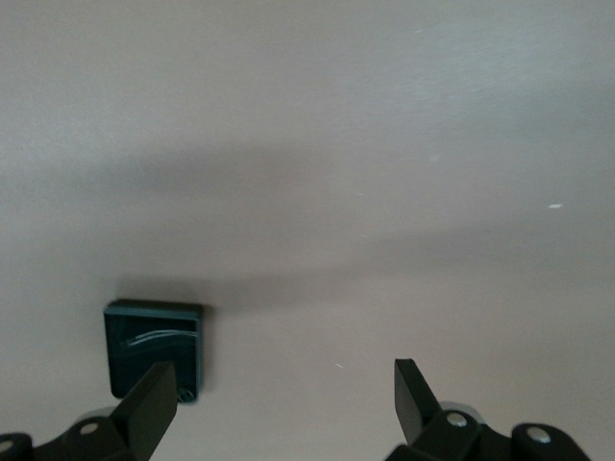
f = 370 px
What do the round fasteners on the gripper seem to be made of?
Metal
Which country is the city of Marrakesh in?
Morocco
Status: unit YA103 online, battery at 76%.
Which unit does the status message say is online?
YA103
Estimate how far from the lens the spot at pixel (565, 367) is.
311 millimeters.
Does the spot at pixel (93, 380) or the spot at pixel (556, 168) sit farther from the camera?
The spot at pixel (93, 380).
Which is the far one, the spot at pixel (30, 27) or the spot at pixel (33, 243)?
The spot at pixel (33, 243).
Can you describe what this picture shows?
A dark, glossy, squarish object lies on a plain greyish surface, with two black gripper fingers reaching in from the bottom of the view.
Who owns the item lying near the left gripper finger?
I can't tell from the photo who owns it.
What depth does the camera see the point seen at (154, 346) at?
286 millimeters.
